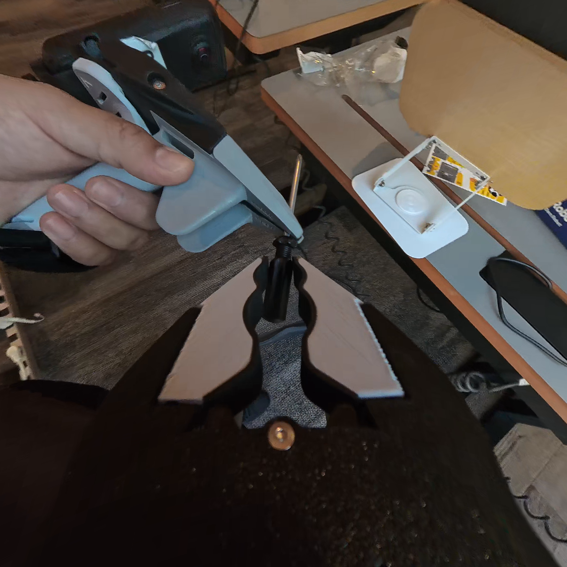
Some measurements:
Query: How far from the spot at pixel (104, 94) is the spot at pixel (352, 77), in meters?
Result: 0.715
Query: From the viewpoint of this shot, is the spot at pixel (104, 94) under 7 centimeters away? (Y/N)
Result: N
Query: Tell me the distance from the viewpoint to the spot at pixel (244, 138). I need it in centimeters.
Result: 146.7
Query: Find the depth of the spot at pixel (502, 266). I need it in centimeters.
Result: 47.0
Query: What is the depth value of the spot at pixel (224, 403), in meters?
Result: 0.065
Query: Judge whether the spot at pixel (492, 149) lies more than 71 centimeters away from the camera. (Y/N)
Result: N
